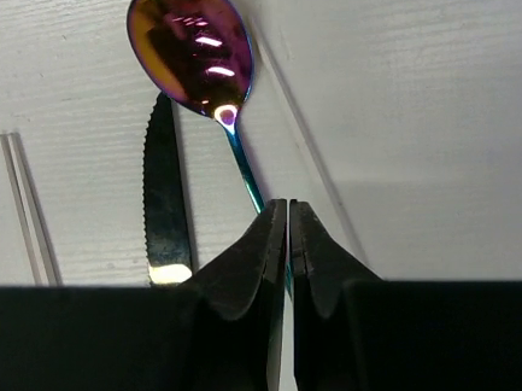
Would you say the pink-purple spoon seen at (x=192, y=44) is less than 110 mm from the gripper's fingertips? (Y/N) Y
